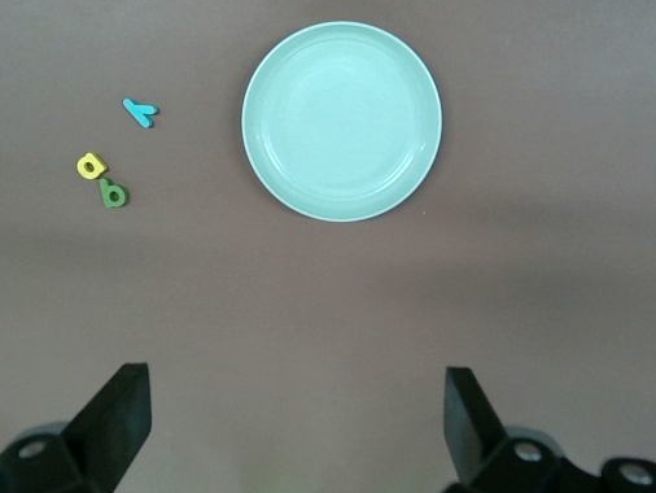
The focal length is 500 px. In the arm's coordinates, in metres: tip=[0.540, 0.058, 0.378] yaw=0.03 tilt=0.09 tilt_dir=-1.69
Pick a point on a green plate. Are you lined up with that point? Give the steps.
Green plate: pixel (341, 108)
Going straight down, the gripper lands at: (326, 178)
Gap right in the image ≈ 0.016 m
Gap up in the image ≈ 0.074 m
Image right, in the arm's axes = (cos(yaw), sin(yaw)) = (cos(0.03), sin(0.03)) = (1.000, 0.030)
Image up, in the arm's axes = (-sin(yaw), cos(yaw)) = (-0.030, 1.000)
Move = gap right · image right + gap up · image up = 0.016 · (1.000, 0.030) + 0.074 · (-0.030, 1.000) = (0.014, 0.074) m
Target = tip + move = (0.540, 0.058) + (0.014, 0.074) = (0.554, 0.132) m
Distance to move = √(0.014² + 0.074²) = 0.075 m
Lined up (within 0.02 m)? 0.075 ≥ 0.02, so no
